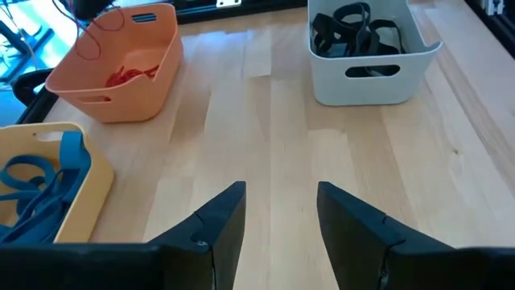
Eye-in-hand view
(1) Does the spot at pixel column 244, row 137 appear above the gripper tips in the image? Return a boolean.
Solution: True.
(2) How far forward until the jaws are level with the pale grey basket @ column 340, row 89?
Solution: Looks like 228mm.
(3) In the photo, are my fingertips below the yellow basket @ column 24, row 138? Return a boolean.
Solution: True.
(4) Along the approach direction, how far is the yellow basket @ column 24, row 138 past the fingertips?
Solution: The yellow basket @ column 24, row 138 is 201mm ahead.
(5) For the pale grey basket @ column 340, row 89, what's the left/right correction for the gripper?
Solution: Roughly 88mm to the right for the pale grey basket @ column 340, row 89.
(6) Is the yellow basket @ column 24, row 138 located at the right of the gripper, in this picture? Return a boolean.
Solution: false
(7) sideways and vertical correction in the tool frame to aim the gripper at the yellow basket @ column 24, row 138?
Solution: The alignment correction needed for the yellow basket @ column 24, row 138 in the tool frame is 297mm to the left and 41mm down.
